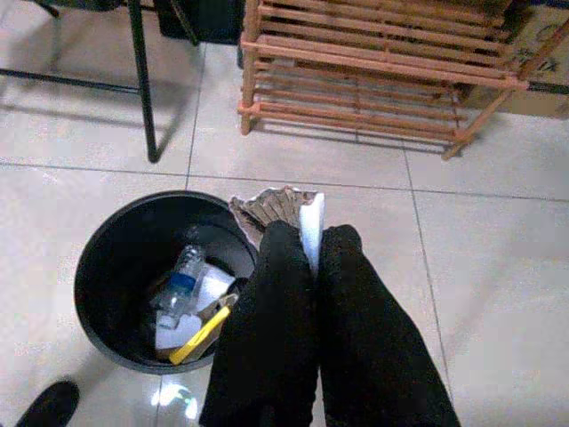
Prompt: Looking at this photo, is the point at <51, 145> or the point at <511, 383> farther from where the picture was taken? Reply in plain English.
Response: From the camera's viewpoint, the farther of the point at <51, 145> and the point at <511, 383> is the point at <51, 145>.

Prompt: What depth does the camera see the point at <383, 227> at? Reply in plain English.
Response: The point at <383, 227> lies at roughly 83.1 centimeters from the camera.

Prompt: Identify the one closer to the camera: the point at <553, 366> or the point at <548, 152>. Reply in plain English.
Response: Measured from the camera, the closer of the point at <553, 366> and the point at <548, 152> is the point at <553, 366>.

Prompt: Distance from camera to the point at <523, 216>: does it exceed 190 centimeters? True or false?
Response: False.

Prompt: What's the range from the camera to the point at <428, 185>? Reply in plain English.
Response: Measured from the camera, the point at <428, 185> is 88.9 centimeters away.

Prompt: how far is the point at <548, 152> from the point at <553, 366> in real life
Reply in plain English.
Response: The vector from the point at <553, 366> to the point at <548, 152> has a length of 55.3 centimeters.

Prompt: Checking: how far is the point at <383, 227> from the point at <523, 216>? Reply in plain English.
Response: Between the point at <383, 227> and the point at <523, 216>, the distance is 35.8 centimeters.

